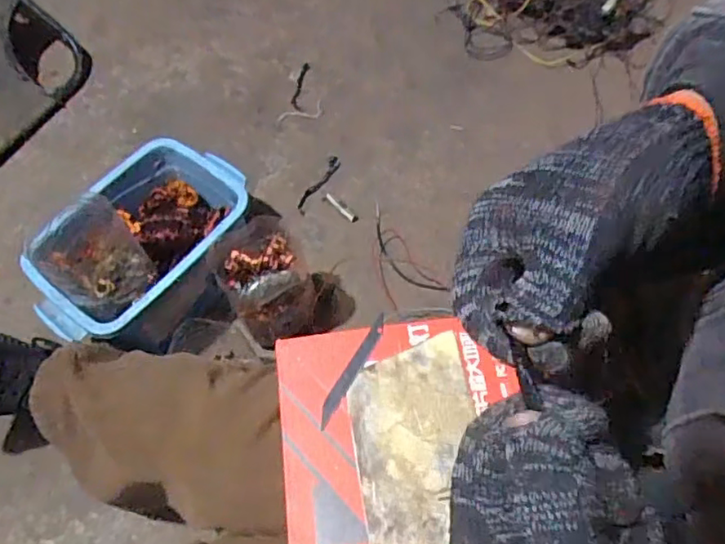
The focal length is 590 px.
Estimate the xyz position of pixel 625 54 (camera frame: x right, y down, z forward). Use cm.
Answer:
(45.4, -37.5, 102.5)

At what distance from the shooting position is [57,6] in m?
1.180

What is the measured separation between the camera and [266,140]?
1011mm

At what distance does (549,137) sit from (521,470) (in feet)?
2.868

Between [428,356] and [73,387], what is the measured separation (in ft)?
1.289

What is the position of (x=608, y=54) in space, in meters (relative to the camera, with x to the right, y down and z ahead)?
(0.417, -0.369, 1.009)

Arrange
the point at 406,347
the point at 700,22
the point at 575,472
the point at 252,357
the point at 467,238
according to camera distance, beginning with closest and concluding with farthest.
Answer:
the point at 575,472 → the point at 467,238 → the point at 700,22 → the point at 406,347 → the point at 252,357

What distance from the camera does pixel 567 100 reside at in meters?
1.000

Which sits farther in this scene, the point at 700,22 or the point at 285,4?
the point at 285,4

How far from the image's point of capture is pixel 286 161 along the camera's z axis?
3.237ft

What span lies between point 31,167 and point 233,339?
0.517 meters

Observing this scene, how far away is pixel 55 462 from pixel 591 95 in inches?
38.41

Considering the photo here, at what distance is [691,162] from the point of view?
0.759ft

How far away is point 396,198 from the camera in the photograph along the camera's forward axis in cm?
93.8

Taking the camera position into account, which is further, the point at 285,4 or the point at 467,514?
the point at 285,4

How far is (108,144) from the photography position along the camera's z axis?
1.043m

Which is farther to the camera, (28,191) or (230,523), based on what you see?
(28,191)

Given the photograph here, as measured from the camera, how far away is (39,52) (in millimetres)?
1074

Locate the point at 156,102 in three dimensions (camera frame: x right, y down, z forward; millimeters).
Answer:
(-369, -303, 1064)

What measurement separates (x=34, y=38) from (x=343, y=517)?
1088mm

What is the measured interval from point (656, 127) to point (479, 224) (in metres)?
0.079

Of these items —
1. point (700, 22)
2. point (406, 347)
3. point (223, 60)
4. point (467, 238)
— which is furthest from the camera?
point (223, 60)

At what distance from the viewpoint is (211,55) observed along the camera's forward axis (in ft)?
3.509
